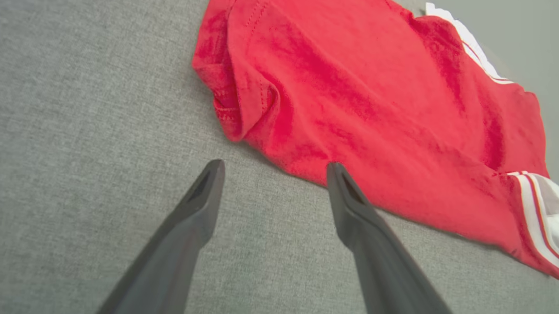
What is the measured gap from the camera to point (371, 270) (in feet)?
0.23

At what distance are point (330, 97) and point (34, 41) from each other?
0.574 feet

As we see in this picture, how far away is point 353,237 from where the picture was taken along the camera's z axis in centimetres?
8.3

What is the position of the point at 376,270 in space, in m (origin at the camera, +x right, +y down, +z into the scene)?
(0.026, 0.030, 0.068)

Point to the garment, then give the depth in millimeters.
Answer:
(377, 107), 200 millimeters

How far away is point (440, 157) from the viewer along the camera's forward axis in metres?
0.23

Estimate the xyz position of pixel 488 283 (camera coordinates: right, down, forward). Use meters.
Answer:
(0.188, 0.114, 0.227)

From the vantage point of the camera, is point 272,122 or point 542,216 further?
point 542,216

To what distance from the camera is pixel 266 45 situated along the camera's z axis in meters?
0.16

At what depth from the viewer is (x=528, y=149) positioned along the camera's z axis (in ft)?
0.96

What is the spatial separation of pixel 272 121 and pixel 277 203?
0.05 m

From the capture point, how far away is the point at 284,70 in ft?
0.54

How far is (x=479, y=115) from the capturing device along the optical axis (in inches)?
10.67

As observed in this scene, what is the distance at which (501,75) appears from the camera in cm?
38.5

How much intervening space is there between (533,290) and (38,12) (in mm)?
470

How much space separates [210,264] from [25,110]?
0.384 feet

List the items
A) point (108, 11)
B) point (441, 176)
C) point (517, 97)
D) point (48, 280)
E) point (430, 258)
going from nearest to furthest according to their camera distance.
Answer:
point (48, 280)
point (108, 11)
point (430, 258)
point (441, 176)
point (517, 97)

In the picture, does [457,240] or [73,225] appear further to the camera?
[457,240]
